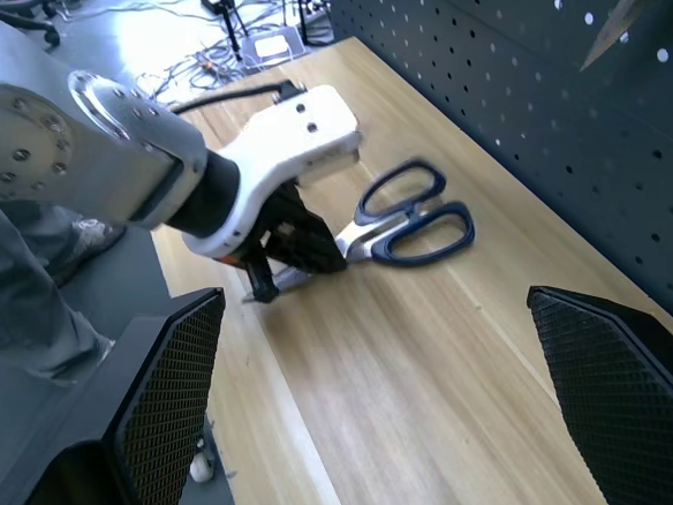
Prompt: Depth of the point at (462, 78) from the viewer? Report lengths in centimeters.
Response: It's roughly 38.5 centimeters from the lens.

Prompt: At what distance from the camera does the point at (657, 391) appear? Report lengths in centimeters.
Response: That's 6.5 centimeters.

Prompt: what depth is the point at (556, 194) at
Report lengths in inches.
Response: 13.4 inches, roughly.

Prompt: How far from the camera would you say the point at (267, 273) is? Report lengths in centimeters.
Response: I'd estimate 28.5 centimeters.

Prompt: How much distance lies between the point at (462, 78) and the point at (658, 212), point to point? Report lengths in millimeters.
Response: My estimate is 189 millimeters.

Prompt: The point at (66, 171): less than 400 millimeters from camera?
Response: yes

